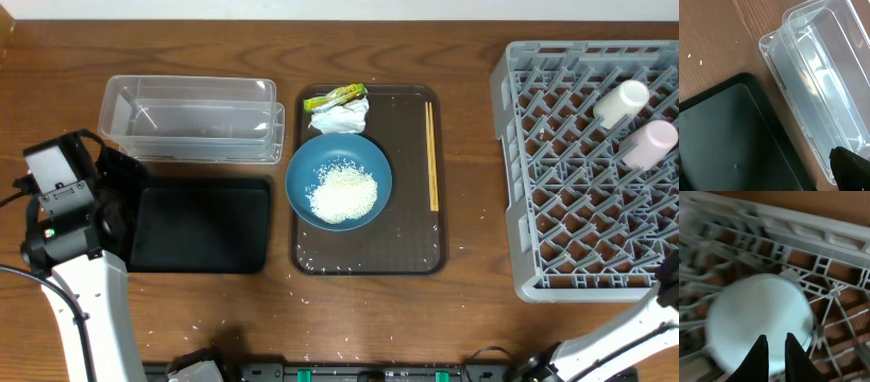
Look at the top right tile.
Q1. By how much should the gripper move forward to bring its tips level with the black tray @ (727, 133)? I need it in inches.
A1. Estimated 6.5 inches.

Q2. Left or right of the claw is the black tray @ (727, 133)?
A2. Confirmed: left.

